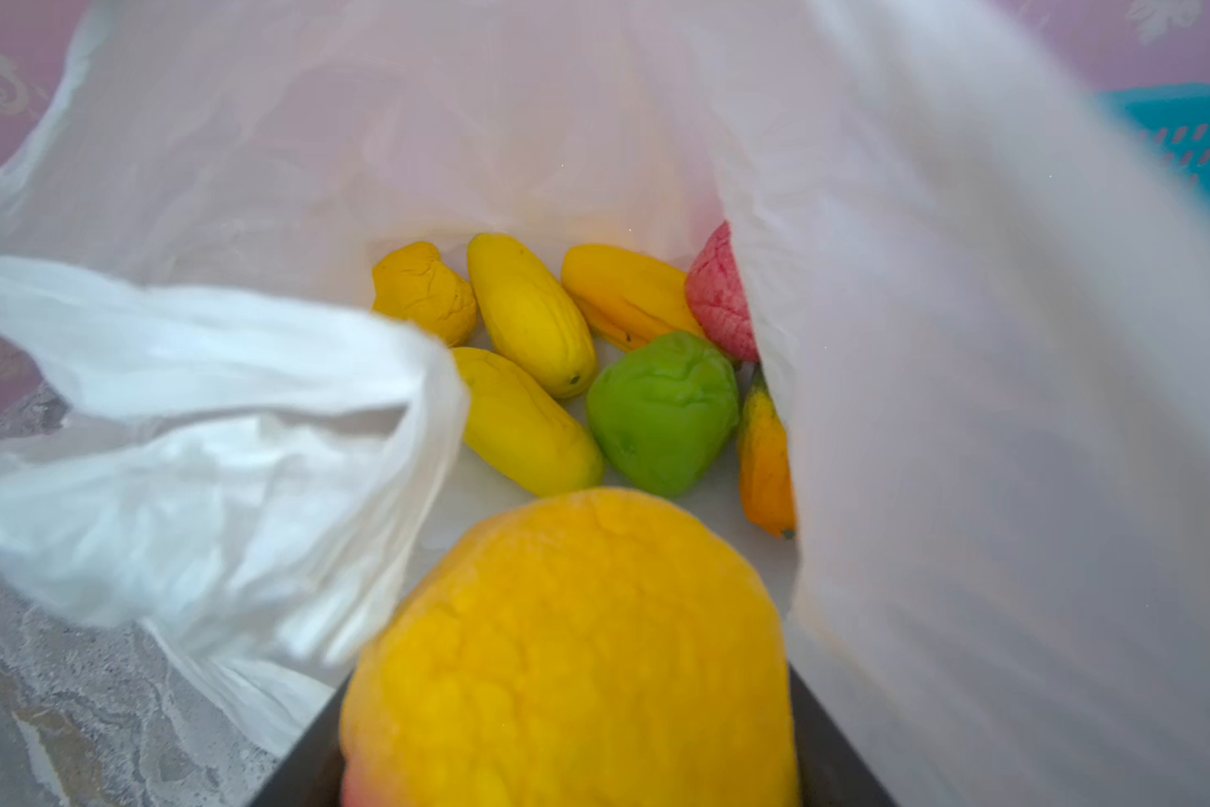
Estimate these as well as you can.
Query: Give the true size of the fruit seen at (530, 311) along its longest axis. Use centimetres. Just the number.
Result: 11.6
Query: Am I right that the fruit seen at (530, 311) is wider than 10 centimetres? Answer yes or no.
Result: no
